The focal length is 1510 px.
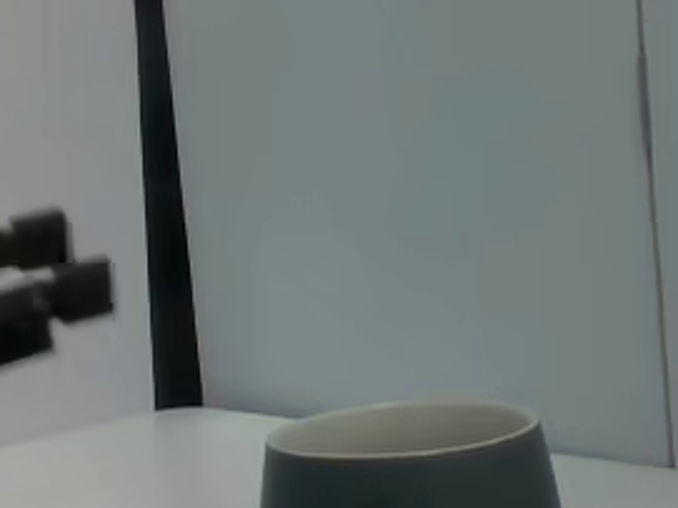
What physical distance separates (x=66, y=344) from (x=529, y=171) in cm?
33.8

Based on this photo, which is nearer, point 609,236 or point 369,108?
point 609,236

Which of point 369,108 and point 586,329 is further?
point 369,108

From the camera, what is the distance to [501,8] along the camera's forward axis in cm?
76.6

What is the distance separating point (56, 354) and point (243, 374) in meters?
0.117

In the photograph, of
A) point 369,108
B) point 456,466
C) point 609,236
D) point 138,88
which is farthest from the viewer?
point 138,88

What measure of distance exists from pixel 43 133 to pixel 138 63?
0.086 meters

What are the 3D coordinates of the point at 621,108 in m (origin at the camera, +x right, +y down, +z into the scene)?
(0.135, -0.070, 0.717)

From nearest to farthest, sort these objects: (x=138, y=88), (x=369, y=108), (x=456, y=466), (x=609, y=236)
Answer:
(x=456, y=466) < (x=609, y=236) < (x=369, y=108) < (x=138, y=88)

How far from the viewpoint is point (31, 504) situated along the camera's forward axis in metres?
0.766

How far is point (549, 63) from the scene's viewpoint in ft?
2.452

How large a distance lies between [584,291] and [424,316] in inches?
4.74

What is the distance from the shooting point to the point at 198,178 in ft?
3.239

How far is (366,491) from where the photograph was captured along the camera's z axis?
394 millimetres

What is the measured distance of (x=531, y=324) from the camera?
0.782m

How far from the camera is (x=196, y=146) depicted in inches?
38.76

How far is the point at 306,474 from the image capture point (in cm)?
40.5

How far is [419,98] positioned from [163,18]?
239 mm

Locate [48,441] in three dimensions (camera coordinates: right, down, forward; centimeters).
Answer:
(-17.2, 11.1, 92.8)

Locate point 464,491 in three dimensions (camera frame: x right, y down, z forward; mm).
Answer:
(33, 62, 395)

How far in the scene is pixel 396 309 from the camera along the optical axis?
0.862 meters

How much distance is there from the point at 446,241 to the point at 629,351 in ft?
0.437
